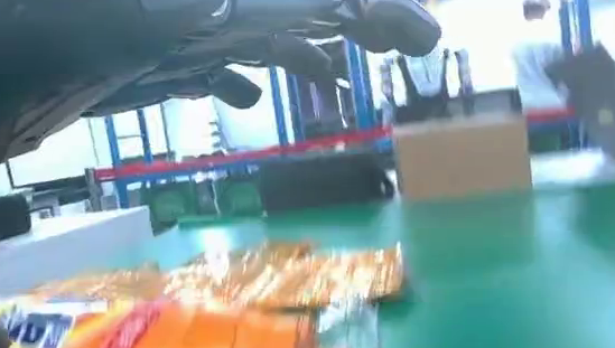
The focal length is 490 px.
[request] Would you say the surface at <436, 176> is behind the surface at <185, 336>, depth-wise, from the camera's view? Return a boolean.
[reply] True
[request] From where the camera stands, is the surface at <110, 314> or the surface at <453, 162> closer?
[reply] surface at <110, 314>
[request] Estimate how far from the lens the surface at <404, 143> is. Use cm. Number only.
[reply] 83.9
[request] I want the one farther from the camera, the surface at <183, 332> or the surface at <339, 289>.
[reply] surface at <339, 289>
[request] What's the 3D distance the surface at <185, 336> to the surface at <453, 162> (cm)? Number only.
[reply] 70.5
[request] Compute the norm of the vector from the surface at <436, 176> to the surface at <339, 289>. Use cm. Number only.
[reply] 49.3
